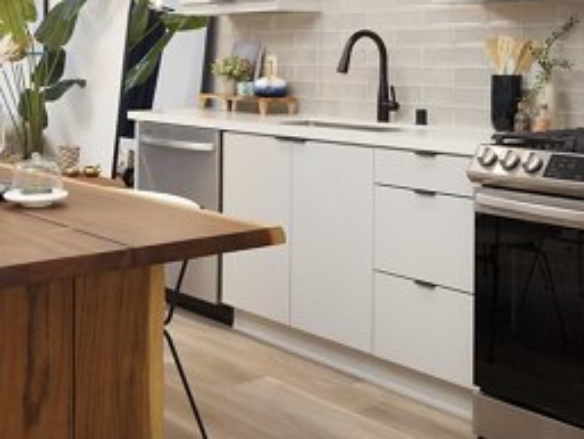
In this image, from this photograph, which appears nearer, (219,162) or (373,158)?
(373,158)

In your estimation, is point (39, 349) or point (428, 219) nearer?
point (39, 349)

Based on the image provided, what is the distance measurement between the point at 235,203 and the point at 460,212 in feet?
4.05

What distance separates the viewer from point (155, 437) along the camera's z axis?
8.86 feet

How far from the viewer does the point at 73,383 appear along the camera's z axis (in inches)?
98.4

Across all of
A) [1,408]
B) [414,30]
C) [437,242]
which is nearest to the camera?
[1,408]

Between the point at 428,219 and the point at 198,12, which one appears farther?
the point at 198,12

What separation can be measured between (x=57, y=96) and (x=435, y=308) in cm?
371

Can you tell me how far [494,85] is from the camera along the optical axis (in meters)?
3.74

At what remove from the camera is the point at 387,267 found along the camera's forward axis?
373 cm

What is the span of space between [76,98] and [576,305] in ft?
14.7

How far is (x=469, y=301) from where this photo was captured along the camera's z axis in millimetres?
3460

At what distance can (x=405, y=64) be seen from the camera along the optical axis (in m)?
4.38

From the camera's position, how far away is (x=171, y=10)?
18.3 feet

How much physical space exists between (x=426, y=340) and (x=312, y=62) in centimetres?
174

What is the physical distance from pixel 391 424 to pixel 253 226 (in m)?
1.16

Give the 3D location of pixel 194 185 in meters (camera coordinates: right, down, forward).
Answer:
(-0.45, -0.16, 4.57)

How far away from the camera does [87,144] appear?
21.7 feet

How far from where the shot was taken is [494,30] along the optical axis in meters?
4.02

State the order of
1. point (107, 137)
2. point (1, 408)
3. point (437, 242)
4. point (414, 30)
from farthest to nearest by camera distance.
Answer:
point (107, 137) → point (414, 30) → point (437, 242) → point (1, 408)

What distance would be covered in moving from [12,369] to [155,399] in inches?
18.4

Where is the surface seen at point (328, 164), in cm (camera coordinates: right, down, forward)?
(14, -22, 392)

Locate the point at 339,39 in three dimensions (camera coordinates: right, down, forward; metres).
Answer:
(0.22, -0.85, 4.67)
